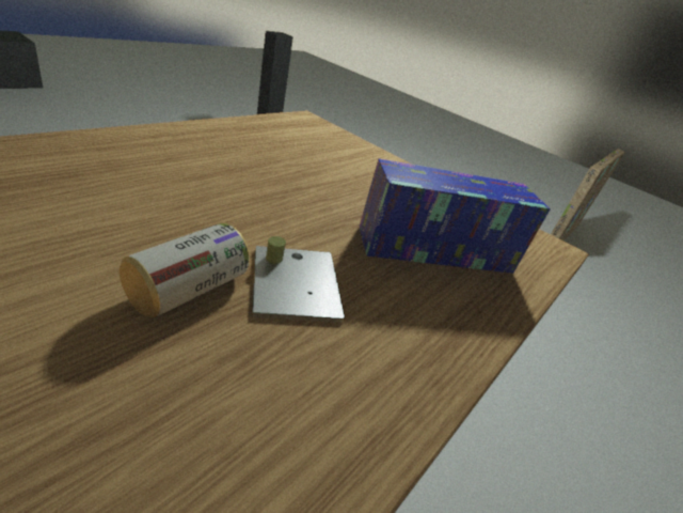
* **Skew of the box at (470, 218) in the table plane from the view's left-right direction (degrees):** 6
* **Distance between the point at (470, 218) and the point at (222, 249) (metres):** 0.35
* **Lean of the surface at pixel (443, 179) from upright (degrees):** 90
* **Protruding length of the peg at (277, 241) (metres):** 0.03
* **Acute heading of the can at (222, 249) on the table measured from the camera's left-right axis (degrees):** 53
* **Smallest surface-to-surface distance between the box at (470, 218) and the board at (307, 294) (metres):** 0.06
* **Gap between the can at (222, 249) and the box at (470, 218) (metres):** 0.19
